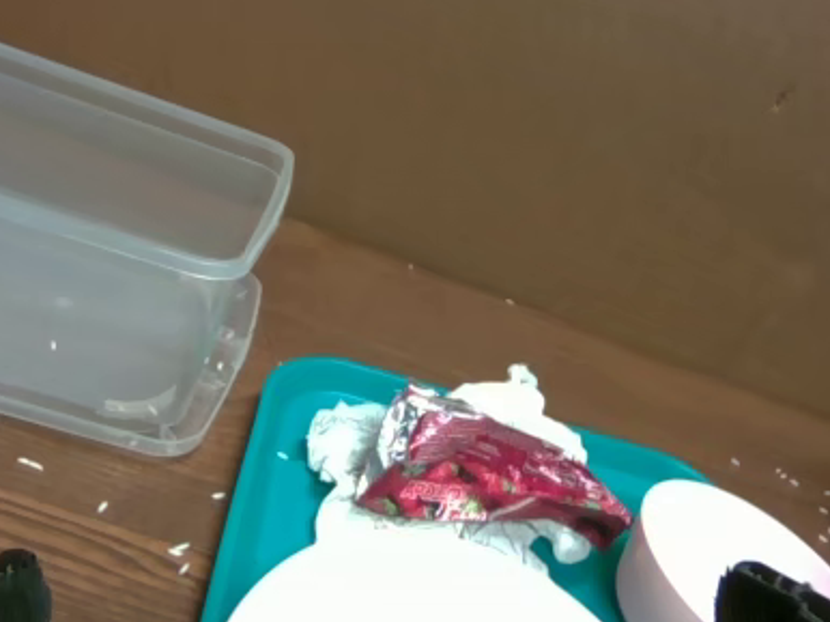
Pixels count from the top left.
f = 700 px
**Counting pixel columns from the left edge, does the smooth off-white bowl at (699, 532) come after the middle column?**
yes

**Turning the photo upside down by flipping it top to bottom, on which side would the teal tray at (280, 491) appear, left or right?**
left

